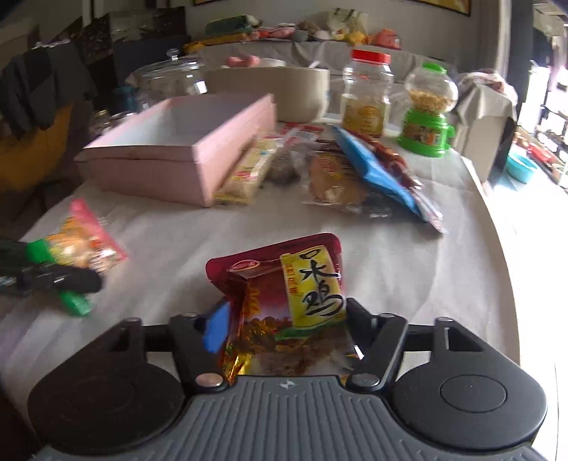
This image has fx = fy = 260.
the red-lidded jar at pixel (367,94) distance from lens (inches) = 14.3
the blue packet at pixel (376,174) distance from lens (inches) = 8.5
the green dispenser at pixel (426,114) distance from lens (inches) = 13.3
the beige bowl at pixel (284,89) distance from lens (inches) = 15.4
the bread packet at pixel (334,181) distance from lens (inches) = 9.5
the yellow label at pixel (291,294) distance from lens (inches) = 5.3
